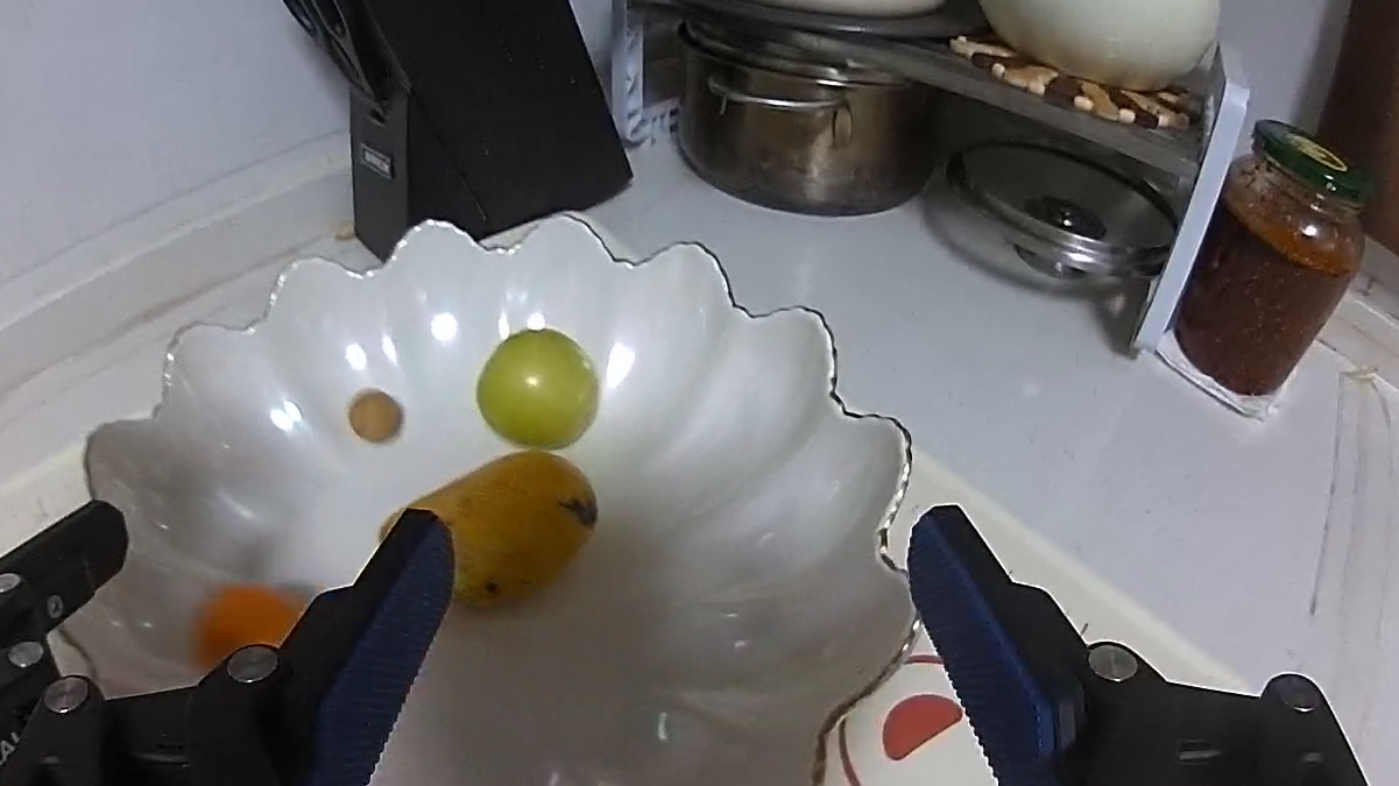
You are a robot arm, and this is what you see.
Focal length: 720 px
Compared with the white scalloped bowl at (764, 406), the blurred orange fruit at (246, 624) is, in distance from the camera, closer.
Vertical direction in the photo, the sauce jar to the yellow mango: down.
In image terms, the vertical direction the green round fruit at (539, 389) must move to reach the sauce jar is up.
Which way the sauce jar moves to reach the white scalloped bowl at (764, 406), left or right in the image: left.
